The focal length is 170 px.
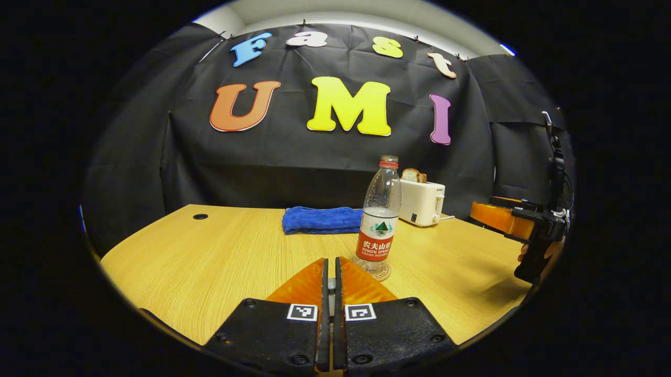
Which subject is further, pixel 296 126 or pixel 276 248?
pixel 296 126

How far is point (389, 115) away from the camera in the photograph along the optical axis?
616 mm

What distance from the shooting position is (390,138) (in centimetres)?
63.7

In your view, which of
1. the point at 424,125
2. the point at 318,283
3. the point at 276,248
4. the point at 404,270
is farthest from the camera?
the point at 424,125

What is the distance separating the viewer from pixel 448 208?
0.69 metres

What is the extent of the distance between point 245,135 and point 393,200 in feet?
1.96

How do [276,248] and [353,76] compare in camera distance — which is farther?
[353,76]

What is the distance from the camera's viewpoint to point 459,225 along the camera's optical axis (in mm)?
501

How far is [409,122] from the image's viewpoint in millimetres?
630

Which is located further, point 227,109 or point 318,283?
point 227,109

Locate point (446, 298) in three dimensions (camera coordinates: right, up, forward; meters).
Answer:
(0.181, -0.194, 0.168)

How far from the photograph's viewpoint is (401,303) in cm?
6.4

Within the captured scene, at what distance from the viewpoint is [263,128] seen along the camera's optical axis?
56.3 centimetres

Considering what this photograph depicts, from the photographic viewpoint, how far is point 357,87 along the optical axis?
57.9 cm

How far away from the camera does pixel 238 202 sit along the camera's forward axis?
0.59 m

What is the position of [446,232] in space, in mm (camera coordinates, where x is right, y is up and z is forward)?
(377, -153, 451)

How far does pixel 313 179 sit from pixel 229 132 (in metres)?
0.41

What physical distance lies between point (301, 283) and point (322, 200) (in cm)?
55.2

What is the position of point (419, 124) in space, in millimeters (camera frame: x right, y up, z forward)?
(390, 348, 632)

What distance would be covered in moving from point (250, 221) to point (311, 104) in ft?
1.76

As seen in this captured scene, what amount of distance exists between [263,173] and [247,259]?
404 mm

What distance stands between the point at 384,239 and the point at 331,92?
64.4 cm

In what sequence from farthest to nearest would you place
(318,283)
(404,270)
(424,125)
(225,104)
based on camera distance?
1. (424,125)
2. (225,104)
3. (404,270)
4. (318,283)
